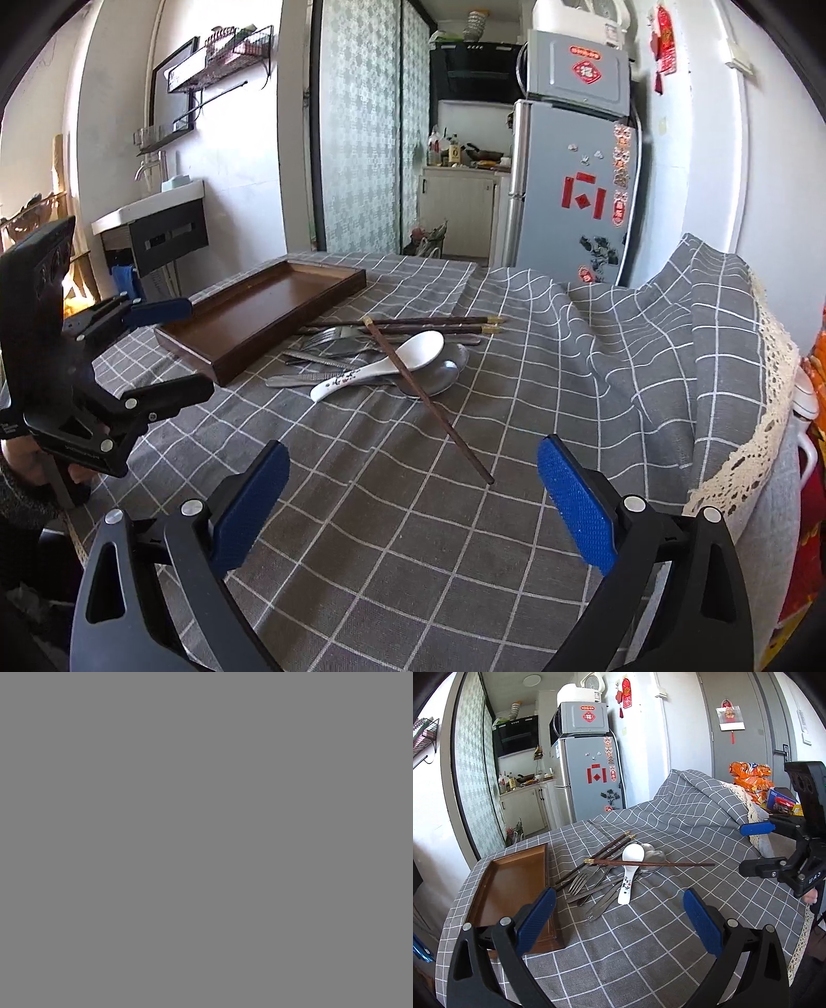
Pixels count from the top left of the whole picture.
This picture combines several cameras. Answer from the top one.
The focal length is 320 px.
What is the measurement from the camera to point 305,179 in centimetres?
94.7

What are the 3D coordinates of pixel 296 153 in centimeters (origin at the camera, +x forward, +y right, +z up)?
(79.2, -35.6, 59.6)

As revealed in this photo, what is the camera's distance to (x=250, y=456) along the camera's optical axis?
0.21 metres

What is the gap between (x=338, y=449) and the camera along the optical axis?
8.61 inches

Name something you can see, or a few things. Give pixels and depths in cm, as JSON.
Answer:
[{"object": "single dark chopstick", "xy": [428, 403], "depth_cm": 23.9}]

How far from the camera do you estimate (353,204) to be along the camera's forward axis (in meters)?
1.30

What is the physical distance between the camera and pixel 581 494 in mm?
75

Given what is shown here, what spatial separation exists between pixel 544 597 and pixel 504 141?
272.6 centimetres

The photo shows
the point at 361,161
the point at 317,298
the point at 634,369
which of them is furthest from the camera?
the point at 361,161

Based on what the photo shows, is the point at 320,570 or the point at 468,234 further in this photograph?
the point at 468,234

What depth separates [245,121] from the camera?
67.5 centimetres

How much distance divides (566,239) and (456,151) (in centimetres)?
158.8

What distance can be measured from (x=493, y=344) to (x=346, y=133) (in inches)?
47.93

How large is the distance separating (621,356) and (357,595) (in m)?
0.28

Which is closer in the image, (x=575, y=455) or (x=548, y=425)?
(x=575, y=455)

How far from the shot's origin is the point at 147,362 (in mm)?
302

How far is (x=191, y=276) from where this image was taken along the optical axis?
109.5 cm

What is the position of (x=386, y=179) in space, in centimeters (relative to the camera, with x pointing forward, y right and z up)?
(156.0, -14.1, 93.0)
